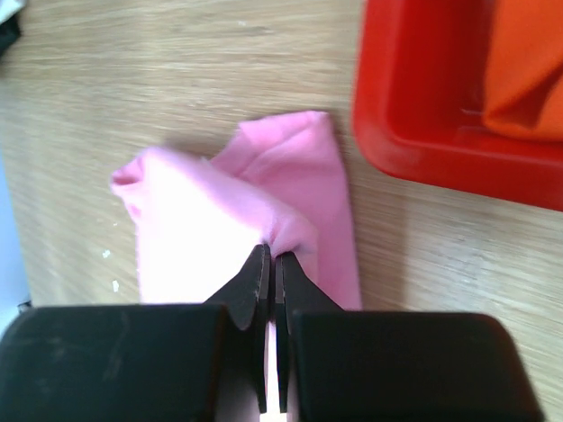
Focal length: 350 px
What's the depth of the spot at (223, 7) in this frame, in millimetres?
It's about 237 mm away.
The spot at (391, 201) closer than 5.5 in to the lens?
No
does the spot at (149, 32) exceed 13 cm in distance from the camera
Yes
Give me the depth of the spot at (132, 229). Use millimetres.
Estimated at 383 mm.
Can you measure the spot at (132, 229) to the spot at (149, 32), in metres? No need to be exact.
About 0.20 m apart.
